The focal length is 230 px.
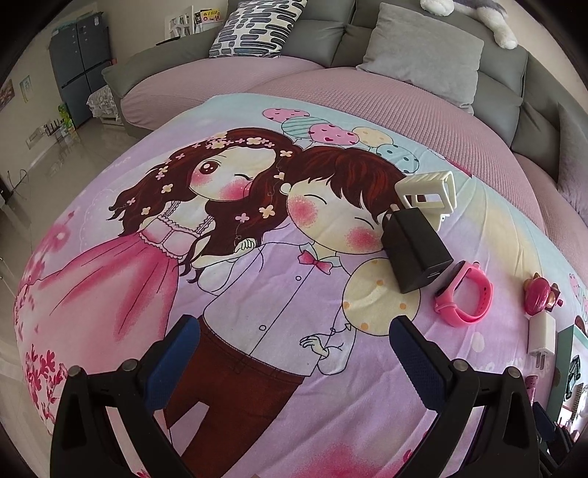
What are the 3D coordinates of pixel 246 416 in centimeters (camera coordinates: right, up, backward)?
(-2.8, -9.8, -10.9)

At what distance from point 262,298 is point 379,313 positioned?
83 millimetres

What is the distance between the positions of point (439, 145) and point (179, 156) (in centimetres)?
39.8

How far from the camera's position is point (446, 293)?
0.138m

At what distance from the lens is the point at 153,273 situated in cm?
15.2

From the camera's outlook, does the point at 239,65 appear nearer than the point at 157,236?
No

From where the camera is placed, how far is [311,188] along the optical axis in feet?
0.649

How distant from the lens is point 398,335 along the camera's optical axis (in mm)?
97

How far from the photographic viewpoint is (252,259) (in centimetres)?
16.6

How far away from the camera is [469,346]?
129 mm

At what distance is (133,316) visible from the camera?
0.432ft

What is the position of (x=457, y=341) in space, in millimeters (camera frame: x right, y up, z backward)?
(129, -69, -133)

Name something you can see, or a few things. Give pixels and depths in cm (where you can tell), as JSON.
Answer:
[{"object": "black charger", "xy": [415, 253], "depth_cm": 13.2}, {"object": "cream plastic clip", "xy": [428, 194]}, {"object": "pink wristband", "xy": [463, 298], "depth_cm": 15.0}]

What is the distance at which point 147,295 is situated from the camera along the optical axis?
5.61 inches

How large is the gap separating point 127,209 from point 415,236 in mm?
260

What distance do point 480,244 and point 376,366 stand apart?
17.3 cm

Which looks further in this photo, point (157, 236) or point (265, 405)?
point (157, 236)

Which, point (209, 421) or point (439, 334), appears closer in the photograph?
point (209, 421)
